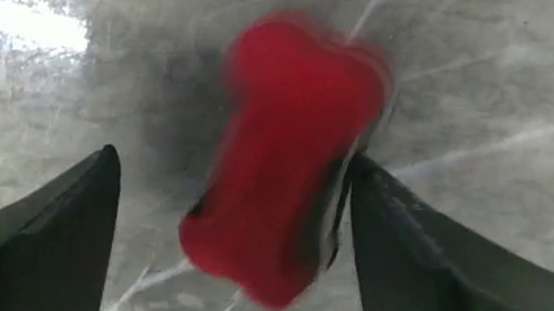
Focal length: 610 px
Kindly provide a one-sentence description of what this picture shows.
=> A blurred red object with a bone-like outline and a dark side lies on a grey, streaked surface, with two dark gripper fingers near the bottom of the view.
For alignment with the spot at (290,154), would you move the gripper left or right? Tell me briefly.
=> That's right.
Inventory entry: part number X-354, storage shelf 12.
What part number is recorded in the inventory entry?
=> The recorded part number is X-354.
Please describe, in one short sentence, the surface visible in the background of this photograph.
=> The surface is grey, smooth and somewhat shiny, with pale streaks across it.
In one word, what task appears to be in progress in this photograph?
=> Grasping
